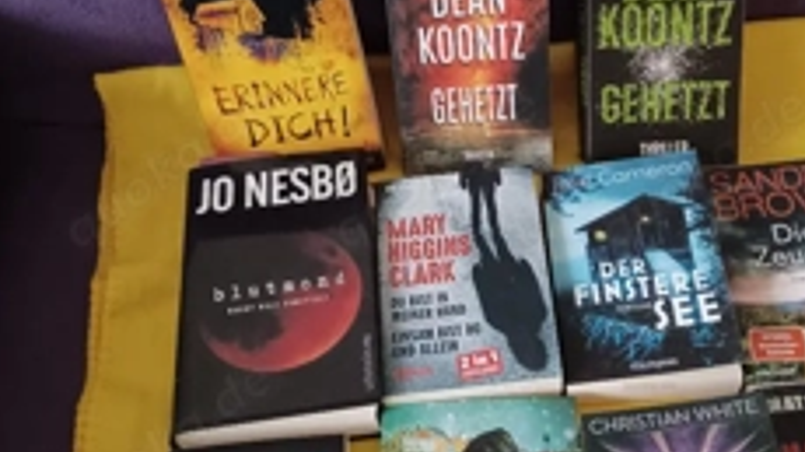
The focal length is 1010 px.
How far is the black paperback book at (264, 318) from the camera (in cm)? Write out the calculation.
Endpoints: (277, 155), (277, 439)
Physical size ≈ 20.4 cm
Size in pixels = 439 - 155 = 284 px
Distance from the camera = focal length * physical size / size in pixels = 1010 * 20.4 / 284 = 72.5 cm
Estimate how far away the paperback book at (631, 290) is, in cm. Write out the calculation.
Endpoints: (626, 160), (656, 398)
Physical size ≈ 17.6 cm
Size in pixels = sqrt((656 - 626)^2 + (398 - 160)^2) = 240 px
Distance from the camera = focal length * physical size / size in pixels = 1010 * 17.6 / 240 = 74.1 cm
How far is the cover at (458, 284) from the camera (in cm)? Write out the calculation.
Endpoints: (469, 165), (469, 396)
Physical size ≈ 16.8 cm
Size in pixels = 396 - 165 = 231 px
Distance from the camera = focal length * physical size / size in pixels = 1010 * 16.8 / 231 = 73.5 cm
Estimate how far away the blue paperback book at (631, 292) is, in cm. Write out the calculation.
Endpoints: (632, 159), (664, 401)
Physical size ≈ 18.0 cm
Size in pixels = sqrt((664 - 632)^2 + (401 - 159)^2) = 244 px
Distance from the camera = focal length * physical size / size in pixels = 1010 * 18.0 / 244 = 74.5 cm
